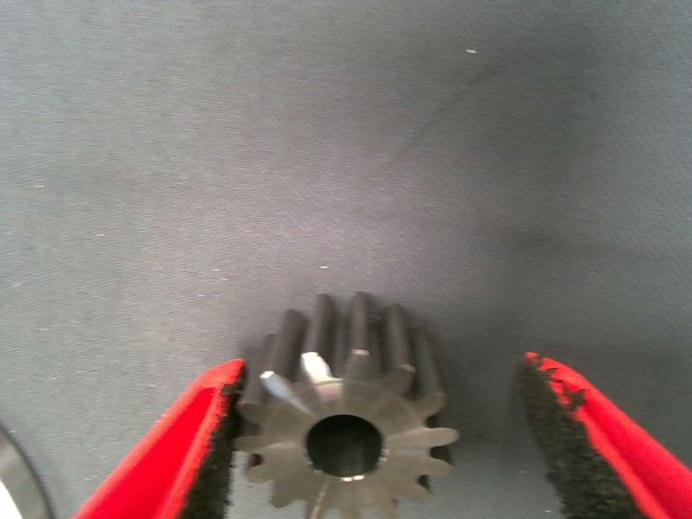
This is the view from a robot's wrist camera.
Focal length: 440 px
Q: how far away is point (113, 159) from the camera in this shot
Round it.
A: Approximately 9 centimetres.
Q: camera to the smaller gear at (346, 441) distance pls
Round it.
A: The depth is 9 centimetres.
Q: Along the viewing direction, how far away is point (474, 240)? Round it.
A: Depth: 9 centimetres.
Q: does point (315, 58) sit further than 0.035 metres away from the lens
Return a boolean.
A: True
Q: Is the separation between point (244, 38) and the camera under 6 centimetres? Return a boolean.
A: False
